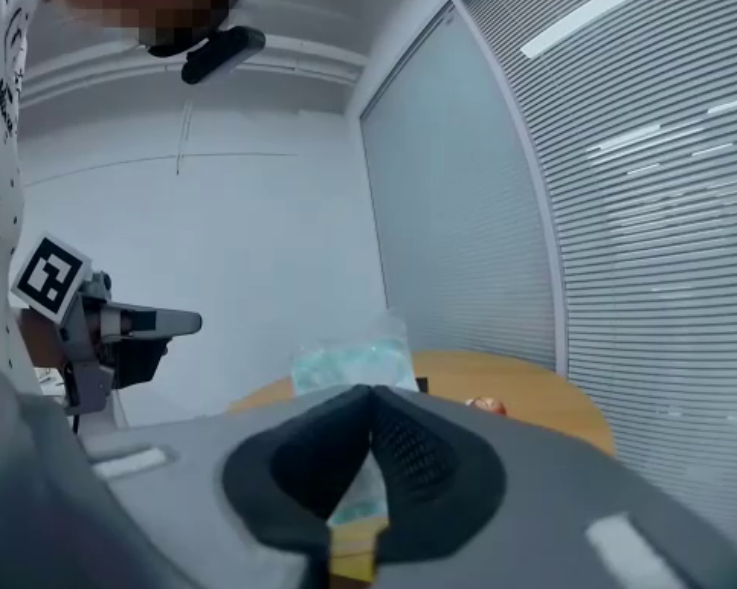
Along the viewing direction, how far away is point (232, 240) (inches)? 53.1 inches
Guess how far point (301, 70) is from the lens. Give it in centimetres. 127.5 centimetres
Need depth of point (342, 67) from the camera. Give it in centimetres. 135.8 centimetres
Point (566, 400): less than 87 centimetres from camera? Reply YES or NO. YES
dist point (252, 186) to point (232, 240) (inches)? 16.2 inches
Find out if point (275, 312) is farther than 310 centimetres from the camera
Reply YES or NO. NO
